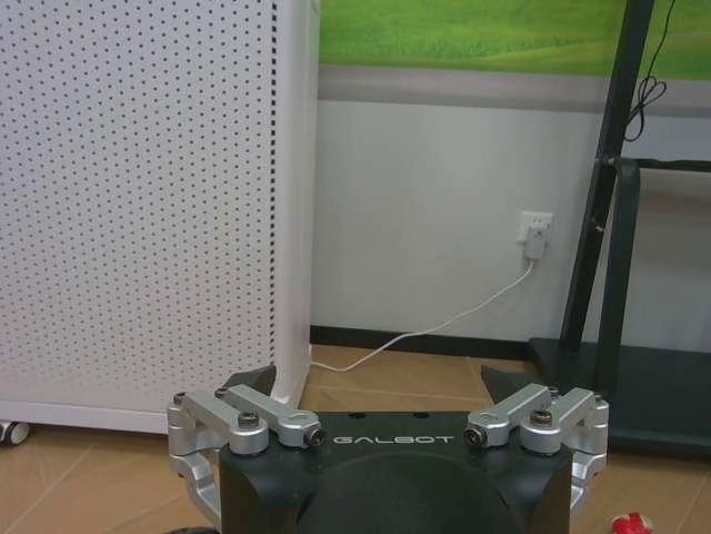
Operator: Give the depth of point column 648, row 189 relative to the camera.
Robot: Approx. 112.2 centimetres
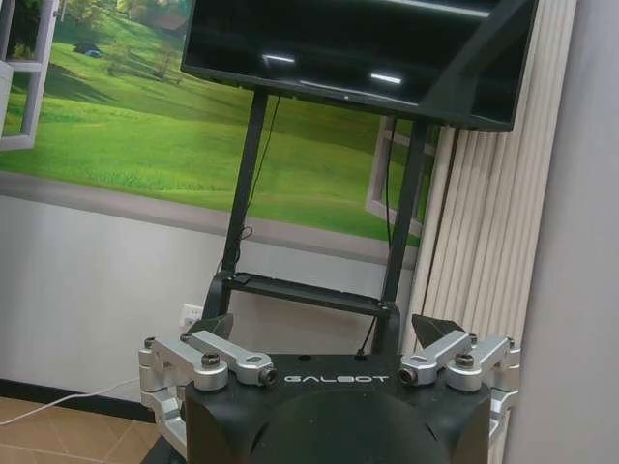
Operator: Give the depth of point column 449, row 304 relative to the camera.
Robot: Approx. 119.3 centimetres
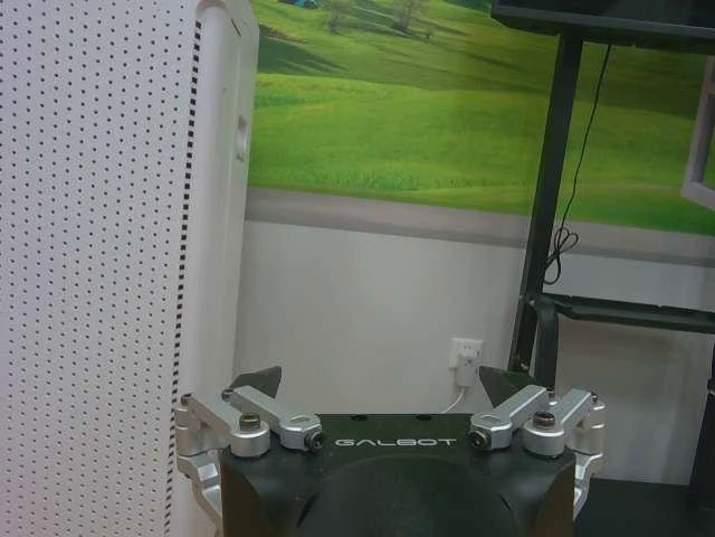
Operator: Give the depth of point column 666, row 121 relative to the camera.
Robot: Approx. 112.4 centimetres
